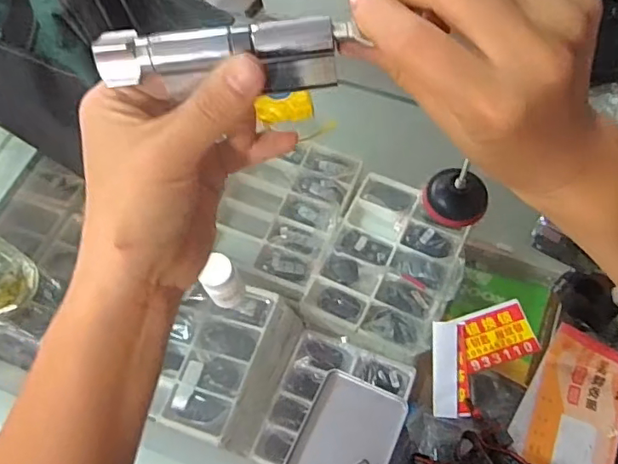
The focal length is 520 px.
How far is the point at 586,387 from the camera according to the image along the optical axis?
493 mm

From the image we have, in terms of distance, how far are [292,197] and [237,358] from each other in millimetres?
269

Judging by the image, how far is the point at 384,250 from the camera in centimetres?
74.9

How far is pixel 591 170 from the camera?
222 millimetres

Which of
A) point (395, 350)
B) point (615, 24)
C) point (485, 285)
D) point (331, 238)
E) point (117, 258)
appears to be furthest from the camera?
point (615, 24)

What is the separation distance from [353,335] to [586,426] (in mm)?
307

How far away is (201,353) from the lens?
0.66 m

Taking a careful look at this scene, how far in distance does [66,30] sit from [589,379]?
594 millimetres

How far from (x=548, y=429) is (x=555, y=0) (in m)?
0.43

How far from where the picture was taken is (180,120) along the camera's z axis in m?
0.21

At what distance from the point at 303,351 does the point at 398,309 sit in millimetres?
154

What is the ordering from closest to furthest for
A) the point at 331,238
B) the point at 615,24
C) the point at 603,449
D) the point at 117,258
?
the point at 117,258, the point at 603,449, the point at 331,238, the point at 615,24

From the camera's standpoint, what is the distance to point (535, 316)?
828mm

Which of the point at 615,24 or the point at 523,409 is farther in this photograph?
the point at 615,24

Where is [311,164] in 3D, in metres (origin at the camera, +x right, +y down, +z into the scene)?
(0.005, -0.103, 0.832)

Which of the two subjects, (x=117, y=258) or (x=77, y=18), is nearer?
(x=117, y=258)

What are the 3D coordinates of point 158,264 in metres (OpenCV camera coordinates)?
(-0.062, 0.014, 0.224)

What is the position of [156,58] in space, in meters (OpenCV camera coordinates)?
(-0.058, -0.066, 0.214)

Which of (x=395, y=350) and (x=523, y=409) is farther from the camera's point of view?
(x=395, y=350)

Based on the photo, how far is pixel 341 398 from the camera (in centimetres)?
50.9

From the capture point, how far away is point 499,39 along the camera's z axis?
179mm

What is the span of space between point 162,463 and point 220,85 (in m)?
0.46

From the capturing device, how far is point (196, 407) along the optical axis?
63.7 centimetres
